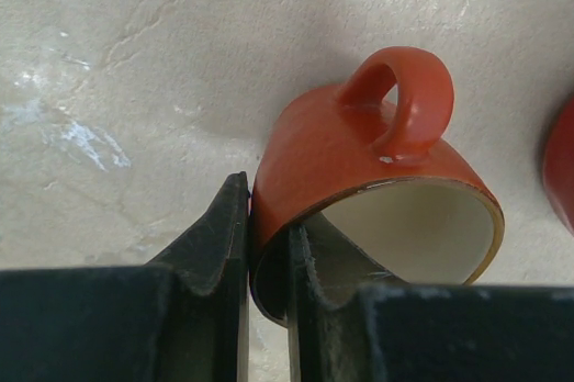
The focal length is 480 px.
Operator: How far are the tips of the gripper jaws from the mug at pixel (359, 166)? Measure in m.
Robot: The Euclidean distance from the gripper fingertips to the mug at pixel (359, 166) is 0.055 metres.
